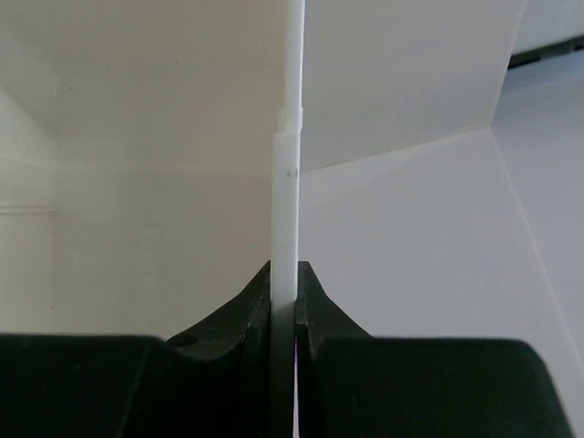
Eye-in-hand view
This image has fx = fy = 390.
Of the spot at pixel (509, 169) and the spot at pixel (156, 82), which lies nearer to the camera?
The spot at pixel (156, 82).
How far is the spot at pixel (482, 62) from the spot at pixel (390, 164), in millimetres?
About 240 millimeters.
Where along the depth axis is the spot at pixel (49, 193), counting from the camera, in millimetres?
About 196 millimeters.
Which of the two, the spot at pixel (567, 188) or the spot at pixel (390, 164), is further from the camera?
The spot at pixel (390, 164).
